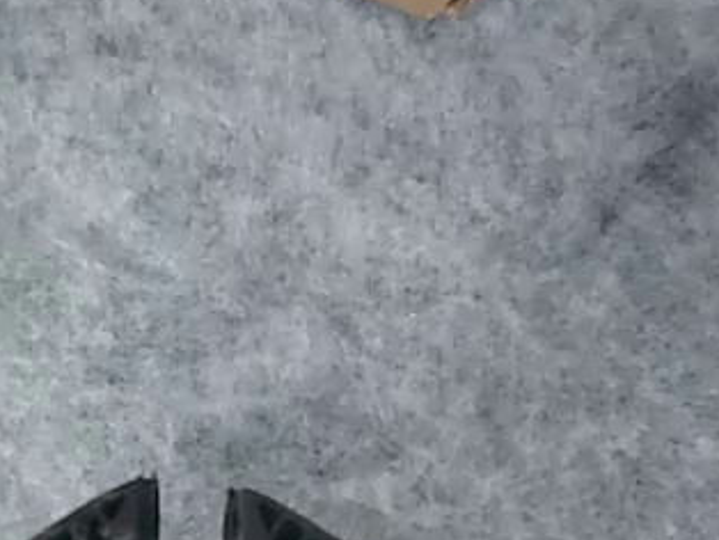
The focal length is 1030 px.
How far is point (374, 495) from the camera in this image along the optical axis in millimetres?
144

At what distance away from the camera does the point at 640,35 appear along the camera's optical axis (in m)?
0.162

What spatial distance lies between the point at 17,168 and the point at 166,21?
3.0 cm

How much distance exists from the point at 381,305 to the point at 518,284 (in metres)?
0.021

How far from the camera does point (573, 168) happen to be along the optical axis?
0.157 metres

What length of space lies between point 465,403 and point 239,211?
0.139 feet

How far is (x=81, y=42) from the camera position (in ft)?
0.477

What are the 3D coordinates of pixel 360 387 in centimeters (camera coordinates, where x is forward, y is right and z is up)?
(14.6, 0.0, -1.7)

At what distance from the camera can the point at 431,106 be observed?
0.506ft

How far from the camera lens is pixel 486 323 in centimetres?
15.1

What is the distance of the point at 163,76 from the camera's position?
14.7 centimetres

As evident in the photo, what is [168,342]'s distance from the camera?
14.1cm

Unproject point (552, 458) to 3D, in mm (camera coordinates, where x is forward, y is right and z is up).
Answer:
(150, 28, -27)

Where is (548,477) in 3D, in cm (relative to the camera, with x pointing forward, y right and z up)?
(14.9, 2.7, -3.0)

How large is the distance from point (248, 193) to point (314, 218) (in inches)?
0.40

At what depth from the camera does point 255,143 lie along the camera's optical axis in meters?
0.148

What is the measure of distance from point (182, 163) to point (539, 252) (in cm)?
5.3

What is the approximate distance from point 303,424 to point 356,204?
0.032 metres
